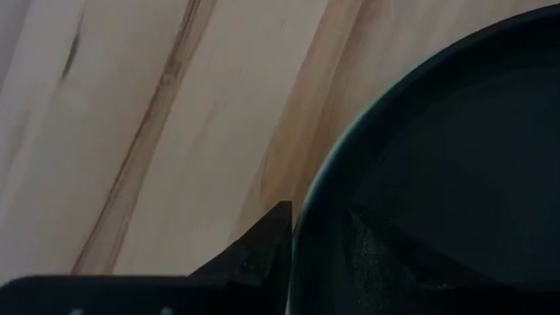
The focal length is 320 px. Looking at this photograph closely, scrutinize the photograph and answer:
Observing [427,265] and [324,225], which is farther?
[324,225]

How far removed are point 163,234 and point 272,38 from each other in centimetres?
9.9

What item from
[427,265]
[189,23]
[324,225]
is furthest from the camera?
[189,23]

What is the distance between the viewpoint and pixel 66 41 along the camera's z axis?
0.139m

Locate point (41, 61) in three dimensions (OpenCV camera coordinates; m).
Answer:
(-0.102, -0.041, 0.139)

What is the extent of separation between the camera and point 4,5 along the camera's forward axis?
0.138 meters

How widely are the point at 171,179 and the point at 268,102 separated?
0.180 feet

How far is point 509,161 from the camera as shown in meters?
0.122

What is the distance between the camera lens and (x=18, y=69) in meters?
0.140

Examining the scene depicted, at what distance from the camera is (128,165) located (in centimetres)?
14.2

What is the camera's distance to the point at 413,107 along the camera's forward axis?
11.8cm

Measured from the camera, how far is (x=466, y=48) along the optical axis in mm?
108

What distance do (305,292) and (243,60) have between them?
0.321 feet

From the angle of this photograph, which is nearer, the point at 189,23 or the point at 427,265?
the point at 427,265

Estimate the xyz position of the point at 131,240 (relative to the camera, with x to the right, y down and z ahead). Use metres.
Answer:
(-0.067, 0.037, 0.145)

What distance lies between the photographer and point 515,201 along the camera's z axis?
0.404 feet

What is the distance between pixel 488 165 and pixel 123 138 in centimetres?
15.3

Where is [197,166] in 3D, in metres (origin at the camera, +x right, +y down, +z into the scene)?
(-0.036, 0.004, 0.142)

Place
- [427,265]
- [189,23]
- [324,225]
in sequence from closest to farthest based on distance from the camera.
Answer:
1. [427,265]
2. [324,225]
3. [189,23]

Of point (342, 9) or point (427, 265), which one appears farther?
point (342, 9)

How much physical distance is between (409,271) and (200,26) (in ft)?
0.409

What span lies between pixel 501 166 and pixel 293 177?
0.279ft

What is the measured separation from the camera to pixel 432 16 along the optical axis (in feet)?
0.442
